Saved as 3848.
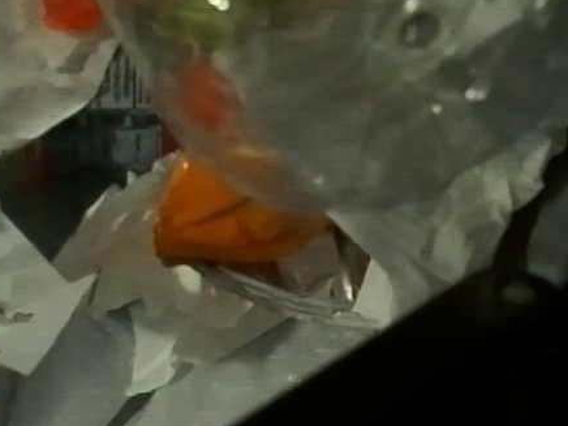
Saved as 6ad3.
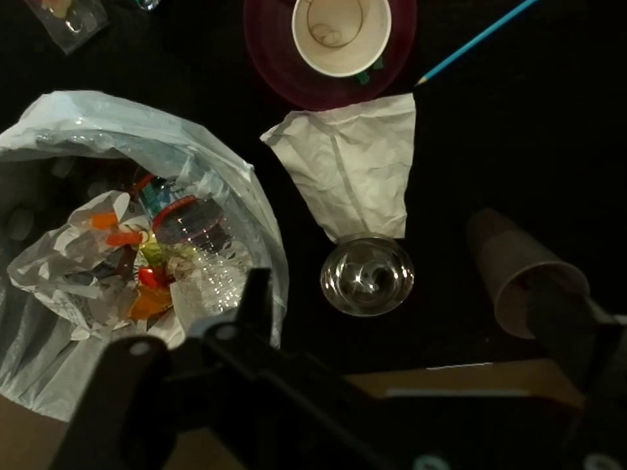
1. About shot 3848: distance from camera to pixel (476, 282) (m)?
approx. 0.121m
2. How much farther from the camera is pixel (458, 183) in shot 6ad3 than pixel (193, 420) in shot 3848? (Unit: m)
0.376m
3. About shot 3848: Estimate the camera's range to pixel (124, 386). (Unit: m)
approx. 0.264m
